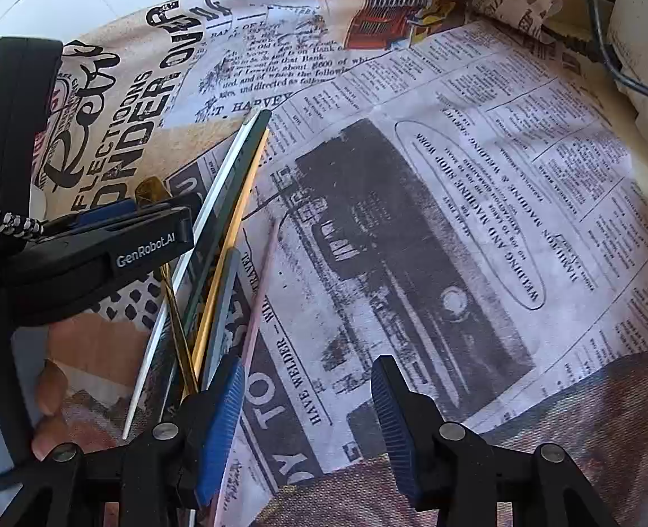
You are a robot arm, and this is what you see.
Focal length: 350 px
Query: The spot at (226,495) and the spot at (358,132): which one is nearer to the camera?
Result: The spot at (226,495)
Query: distance from the spot at (358,132) to the spot at (87,395)? No need to be exact.
Result: 0.24 metres
Query: Range to the spot at (261,351)? No need to be exact.
Result: 0.17 metres
Query: Report the point-to-point distance between the spot at (226,495) and the spot at (275,384). No need to be exact.
Result: 0.07 metres
Query: In this photo, does the spot at (536,357) lie less than 0.087 metres from the point the shot was taken from? Answer yes or no.
Result: No
Query: please estimate depth for the spot at (275,384)
No need to be exact.
Result: 0.16 metres
Query: Work out how far the spot at (517,171) is from the spot at (261,351). No need to be exact.
Result: 0.17 metres
